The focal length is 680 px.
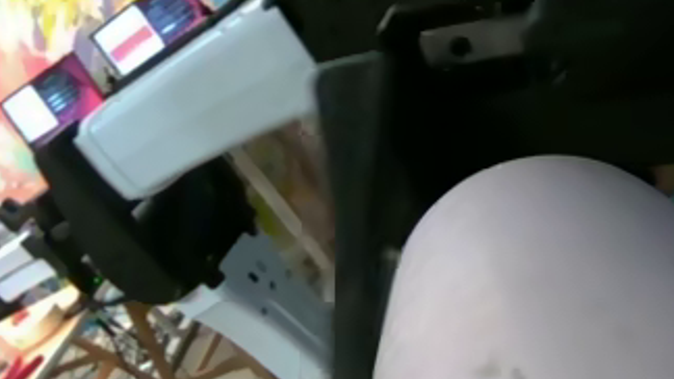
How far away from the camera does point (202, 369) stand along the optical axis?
86.61 inches

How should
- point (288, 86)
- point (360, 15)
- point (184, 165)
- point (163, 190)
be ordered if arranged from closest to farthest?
point (360, 15)
point (288, 86)
point (184, 165)
point (163, 190)

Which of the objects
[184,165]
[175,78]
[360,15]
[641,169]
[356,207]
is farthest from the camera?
[184,165]

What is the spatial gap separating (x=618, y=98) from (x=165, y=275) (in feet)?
1.020

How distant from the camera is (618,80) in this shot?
150mm

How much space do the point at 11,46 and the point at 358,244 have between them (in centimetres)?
323.0

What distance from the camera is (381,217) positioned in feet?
0.446

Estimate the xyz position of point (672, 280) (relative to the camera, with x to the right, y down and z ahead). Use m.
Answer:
(0.037, 0.010, 0.074)

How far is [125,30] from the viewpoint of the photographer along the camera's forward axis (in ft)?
8.599

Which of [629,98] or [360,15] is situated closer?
[629,98]

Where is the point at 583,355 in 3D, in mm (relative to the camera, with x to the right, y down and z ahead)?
(24, 16, 64)

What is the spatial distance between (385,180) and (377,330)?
0.109 feet

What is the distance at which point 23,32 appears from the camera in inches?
114.69

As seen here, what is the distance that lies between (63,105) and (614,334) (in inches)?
119.01

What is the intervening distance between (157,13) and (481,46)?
2.592 meters

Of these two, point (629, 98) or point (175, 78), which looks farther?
point (175, 78)

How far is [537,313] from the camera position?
72 mm

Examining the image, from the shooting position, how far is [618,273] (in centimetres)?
7.6

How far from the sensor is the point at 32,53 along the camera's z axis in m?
2.959

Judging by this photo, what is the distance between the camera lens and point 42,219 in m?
1.569

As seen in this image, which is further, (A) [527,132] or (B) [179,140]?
(B) [179,140]

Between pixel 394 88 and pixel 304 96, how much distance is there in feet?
0.470

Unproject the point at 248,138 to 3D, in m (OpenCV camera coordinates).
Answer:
(-0.042, -0.025, 0.329)
